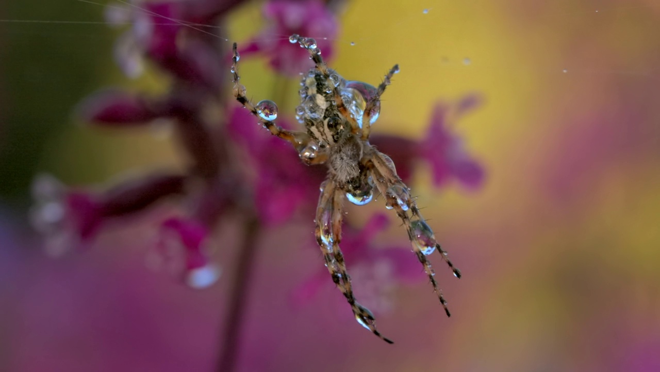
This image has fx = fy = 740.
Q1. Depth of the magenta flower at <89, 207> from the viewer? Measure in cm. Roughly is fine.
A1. 6cm

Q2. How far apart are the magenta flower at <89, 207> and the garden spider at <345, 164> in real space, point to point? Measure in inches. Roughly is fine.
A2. 1in

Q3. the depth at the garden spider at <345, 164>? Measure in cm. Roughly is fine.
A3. 5cm

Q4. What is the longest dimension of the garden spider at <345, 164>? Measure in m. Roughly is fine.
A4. 0.02m

